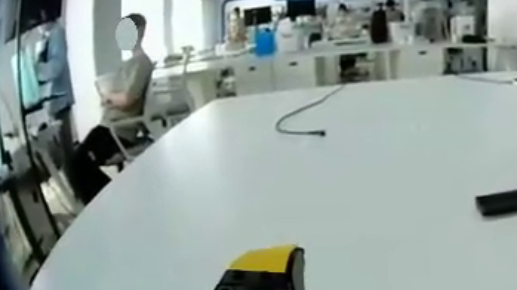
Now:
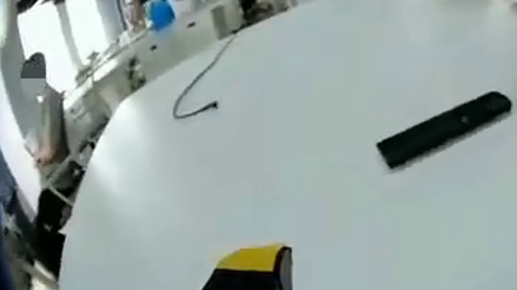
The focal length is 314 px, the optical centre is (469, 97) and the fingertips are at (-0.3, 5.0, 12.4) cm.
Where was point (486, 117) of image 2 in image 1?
out of view
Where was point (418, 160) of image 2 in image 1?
[509, 216]
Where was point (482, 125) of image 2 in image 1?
out of view
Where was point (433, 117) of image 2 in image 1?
out of view
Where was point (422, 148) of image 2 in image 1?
[514, 208]
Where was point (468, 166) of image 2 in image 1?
out of view
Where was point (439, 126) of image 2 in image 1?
out of view
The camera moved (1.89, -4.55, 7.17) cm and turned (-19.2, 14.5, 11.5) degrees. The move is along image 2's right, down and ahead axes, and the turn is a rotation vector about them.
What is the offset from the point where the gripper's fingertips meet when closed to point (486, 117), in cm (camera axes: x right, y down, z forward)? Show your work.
Match in image 1: out of view, so can't triangulate
Depth by eye ≈ 33.4 cm
Right of the camera = (x - centre x) · depth / focal length = (486 - 469) · 33.4 / 314 = 1.8 cm
Down from the camera = (y - centre y) · depth / focal length = (117 - 97) · 33.4 / 314 = 2.1 cm
From the fingertips = (right, down, depth) - fingertips = (1.8, 2.1, 33.4) - (-0.3, 5.0, 12.4) = (2.1, -2.9, 21.0) cm
Would closing now pinch that exact spot? no
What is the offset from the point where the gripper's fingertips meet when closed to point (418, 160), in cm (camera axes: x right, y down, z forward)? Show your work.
Match in image 1: (509, 216)
Lens distortion: too large to triangulate
Depth by eye ≈ 30.0 cm
Right of the camera ≈ -5.0 cm
Down from the camera ≈ 6.2 cm
From the fingertips = (right, down, depth) - fingertips = (-5.0, 6.2, 30.0) - (-0.3, 5.0, 12.4) = (-4.7, 1.2, 17.6) cm
Would closing now pinch that exact spot? no
